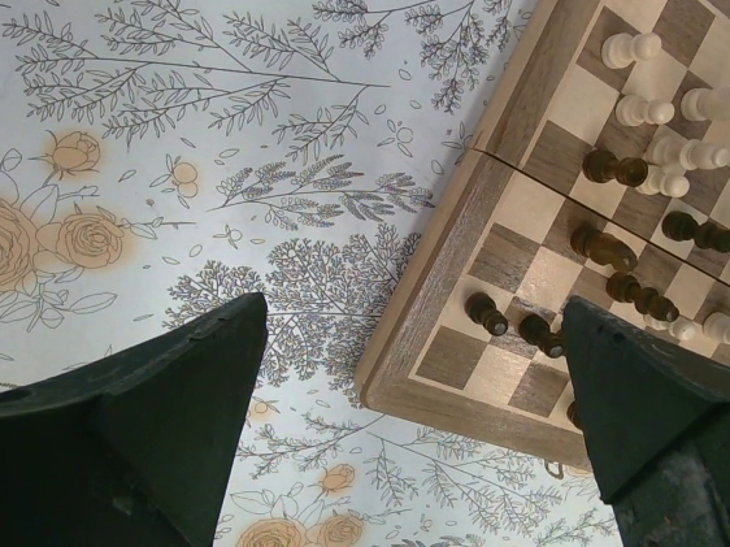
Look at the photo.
Is the chessmen at <602, 166> to your left, gripper-wise?
1) Yes
2) No
2) No
What distance lies between the board at <431, 370> and the tips of the gripper?
1) 5.1 inches
2) 8.8 inches
1) 5.1 inches
Question for the scene: gripper goes 2 inches ahead in its facing direction — is the chessmen at <602, 166> still beyond it?
1) No
2) Yes
2) Yes
